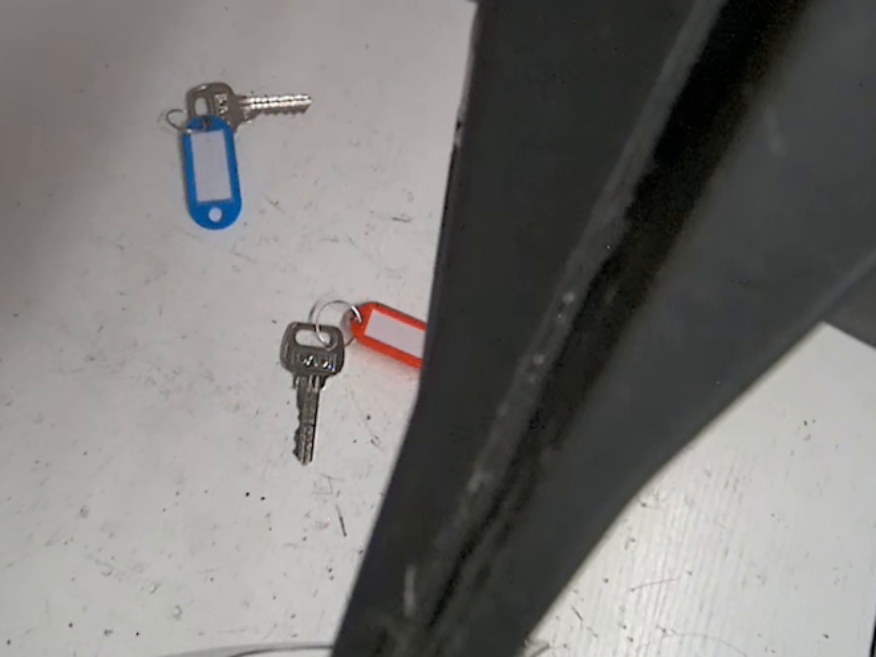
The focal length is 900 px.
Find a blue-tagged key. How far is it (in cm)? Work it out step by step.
Location: (215, 198)
Edge pixels: (204, 115), (216, 229)
Span in the image = √((216 − 204)² + (229 − 115)²) = 115 px
True span ≈ 4.8 cm
Depth = focal length × true span ÷ span in the image = 900 × 4.8 ÷ 115 = 37.6 cm
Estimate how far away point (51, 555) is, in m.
0.33
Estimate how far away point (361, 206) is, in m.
0.38
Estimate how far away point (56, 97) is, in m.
0.39
